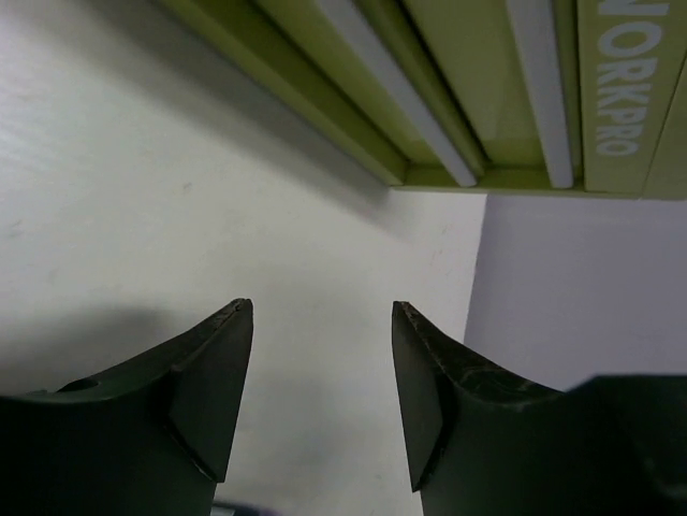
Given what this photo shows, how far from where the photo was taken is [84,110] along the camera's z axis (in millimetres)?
149

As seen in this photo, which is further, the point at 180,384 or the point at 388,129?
the point at 388,129

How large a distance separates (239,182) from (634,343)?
1.899ft

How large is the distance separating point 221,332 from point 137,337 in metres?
0.087

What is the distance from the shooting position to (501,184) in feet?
0.979

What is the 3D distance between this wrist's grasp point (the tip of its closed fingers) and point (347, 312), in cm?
17.5

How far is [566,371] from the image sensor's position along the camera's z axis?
0.588 meters

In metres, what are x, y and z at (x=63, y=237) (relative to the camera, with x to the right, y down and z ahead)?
(-0.096, -0.009, 0.148)

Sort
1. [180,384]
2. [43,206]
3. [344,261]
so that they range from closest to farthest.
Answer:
[180,384]
[43,206]
[344,261]

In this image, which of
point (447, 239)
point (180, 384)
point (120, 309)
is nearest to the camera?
point (180, 384)

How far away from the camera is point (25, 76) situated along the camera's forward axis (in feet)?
0.437

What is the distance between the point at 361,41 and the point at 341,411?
0.872ft

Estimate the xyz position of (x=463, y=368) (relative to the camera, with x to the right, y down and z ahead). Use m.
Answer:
(0.026, 0.021, 0.085)

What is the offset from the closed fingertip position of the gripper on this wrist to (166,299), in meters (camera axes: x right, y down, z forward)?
(-0.070, 0.000, 0.037)

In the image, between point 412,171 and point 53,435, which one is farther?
point 412,171

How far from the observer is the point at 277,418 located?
0.265m

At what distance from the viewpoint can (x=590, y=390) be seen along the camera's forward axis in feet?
0.122

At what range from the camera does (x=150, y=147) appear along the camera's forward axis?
0.564 feet

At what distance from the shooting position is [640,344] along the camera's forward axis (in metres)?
0.549

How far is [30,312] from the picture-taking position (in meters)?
0.142

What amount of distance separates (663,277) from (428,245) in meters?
0.349

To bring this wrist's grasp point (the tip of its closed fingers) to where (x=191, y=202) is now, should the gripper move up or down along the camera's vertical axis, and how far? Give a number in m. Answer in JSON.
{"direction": "up", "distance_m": 0.044}

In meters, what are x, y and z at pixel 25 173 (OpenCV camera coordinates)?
(-0.101, -0.029, 0.136)

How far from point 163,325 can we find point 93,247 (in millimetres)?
47

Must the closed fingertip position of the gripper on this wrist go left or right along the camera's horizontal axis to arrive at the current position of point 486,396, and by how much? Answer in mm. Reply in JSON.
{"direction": "right", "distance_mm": 29}

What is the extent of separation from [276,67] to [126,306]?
129mm

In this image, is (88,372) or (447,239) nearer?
(88,372)
